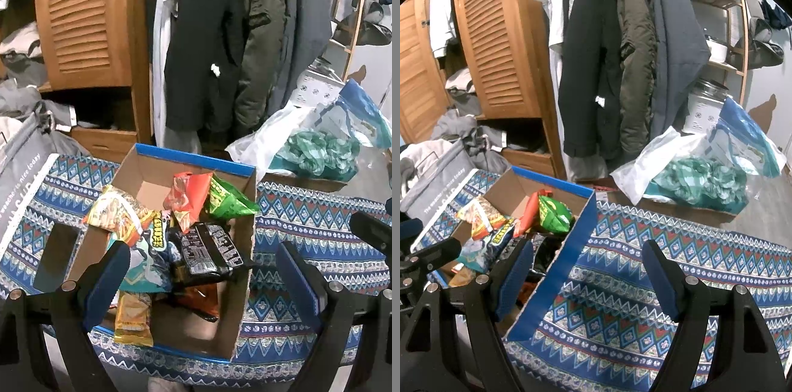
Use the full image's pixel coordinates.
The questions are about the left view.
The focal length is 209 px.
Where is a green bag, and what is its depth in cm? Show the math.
Location: (227, 200)
Opposite edges: (220, 218), (238, 189)
Apparent size = sqrt((238 - 220)**2 + (218 - 189)**2) = 34 px
Physical size ~ 5.1 cm
Distance from the camera = focal length * physical size / apparent size = 209 * 5.1 / 34 = 31.3 cm
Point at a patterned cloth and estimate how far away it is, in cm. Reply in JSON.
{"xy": [322, 229], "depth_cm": 41.3}
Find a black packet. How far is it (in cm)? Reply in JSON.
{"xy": [206, 253], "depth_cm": 25.1}
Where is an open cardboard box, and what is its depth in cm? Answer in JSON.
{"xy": [196, 157], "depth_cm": 36.0}
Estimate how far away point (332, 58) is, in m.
0.675
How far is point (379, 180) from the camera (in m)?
1.081
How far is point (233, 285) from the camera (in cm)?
29.4
